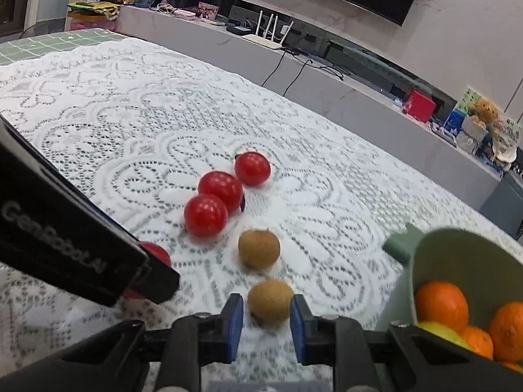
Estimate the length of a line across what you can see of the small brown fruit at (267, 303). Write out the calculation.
Real size ~ 2.8 cm
Edges: (263, 324), (274, 278)
Size in the image = sqrt((274 - 263)**2 + (324 - 278)**2) = 47 px
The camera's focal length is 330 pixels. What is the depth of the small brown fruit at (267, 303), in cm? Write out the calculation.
Distance from the camera = focal length * real size / size in the image = 330 * 2.8 / 47 = 19.7 cm
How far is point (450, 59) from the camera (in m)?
1.323
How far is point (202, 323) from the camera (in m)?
0.101
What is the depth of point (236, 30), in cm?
154.0
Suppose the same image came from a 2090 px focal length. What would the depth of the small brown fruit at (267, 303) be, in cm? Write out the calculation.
Distance from the camera = focal length * real size / size in the image = 2090 * 2.8 / 47 = 124.5 cm
